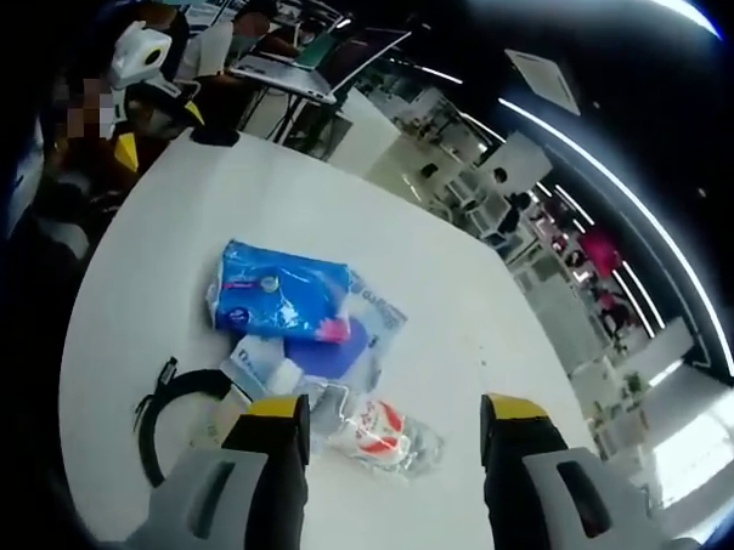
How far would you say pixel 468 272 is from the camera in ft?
2.19

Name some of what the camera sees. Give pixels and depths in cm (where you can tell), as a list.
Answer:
- cable (161, 412)
- bottle (385, 436): 18.0 cm
- blue package (282, 290): 22.3 cm

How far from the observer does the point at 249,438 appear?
0.07 meters

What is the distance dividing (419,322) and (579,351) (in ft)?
3.15

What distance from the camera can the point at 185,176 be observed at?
0.30 m

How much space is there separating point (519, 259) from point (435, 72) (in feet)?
14.10

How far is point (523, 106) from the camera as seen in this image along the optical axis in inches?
130.83

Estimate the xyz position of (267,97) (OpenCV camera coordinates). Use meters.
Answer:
(-0.705, -1.198, 1.356)

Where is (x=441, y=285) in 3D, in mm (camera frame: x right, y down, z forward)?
(155, 22, 521)

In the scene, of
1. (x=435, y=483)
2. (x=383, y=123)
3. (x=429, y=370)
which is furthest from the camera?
(x=383, y=123)

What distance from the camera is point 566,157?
11.515 ft

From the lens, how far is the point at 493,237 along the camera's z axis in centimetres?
291.6

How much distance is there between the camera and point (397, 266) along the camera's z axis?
0.47 meters

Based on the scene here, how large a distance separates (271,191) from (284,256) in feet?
0.73

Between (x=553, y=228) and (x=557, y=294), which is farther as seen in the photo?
(x=553, y=228)

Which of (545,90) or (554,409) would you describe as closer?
(554,409)

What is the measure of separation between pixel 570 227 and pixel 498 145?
8.326 feet

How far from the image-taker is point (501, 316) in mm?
615
